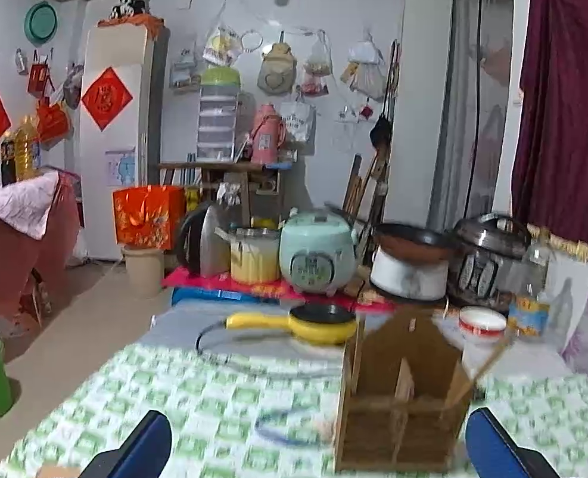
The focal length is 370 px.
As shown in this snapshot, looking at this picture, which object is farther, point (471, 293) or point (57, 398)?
point (57, 398)

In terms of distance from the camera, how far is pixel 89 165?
2.311 m

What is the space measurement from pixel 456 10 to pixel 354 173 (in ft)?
4.625

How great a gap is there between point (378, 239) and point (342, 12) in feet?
6.572

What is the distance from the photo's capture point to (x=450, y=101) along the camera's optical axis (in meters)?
2.146

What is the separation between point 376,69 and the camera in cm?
225.4

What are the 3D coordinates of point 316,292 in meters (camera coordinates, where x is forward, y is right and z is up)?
(0.997, 0.060, -0.148)

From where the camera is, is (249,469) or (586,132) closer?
(249,469)

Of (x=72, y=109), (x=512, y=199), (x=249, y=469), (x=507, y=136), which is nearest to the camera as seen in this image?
(x=249, y=469)

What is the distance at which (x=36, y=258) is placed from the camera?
1.479 meters

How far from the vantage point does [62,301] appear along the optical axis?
6.275 ft

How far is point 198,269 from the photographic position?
112.9cm

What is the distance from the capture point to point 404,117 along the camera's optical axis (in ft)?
7.178

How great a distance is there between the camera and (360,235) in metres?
1.113

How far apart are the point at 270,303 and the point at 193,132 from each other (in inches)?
74.40

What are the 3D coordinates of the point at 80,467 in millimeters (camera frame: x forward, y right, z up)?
(322, -267, -256)

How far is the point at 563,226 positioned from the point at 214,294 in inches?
40.36

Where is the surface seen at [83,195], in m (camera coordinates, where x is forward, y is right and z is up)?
(2.393, -1.546, 0.385)

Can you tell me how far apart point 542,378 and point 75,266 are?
9.341 ft

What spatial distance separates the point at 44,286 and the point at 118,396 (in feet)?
5.460

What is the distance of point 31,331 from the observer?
1548 millimetres

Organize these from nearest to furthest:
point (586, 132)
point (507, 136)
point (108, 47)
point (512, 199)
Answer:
point (586, 132) → point (512, 199) → point (507, 136) → point (108, 47)
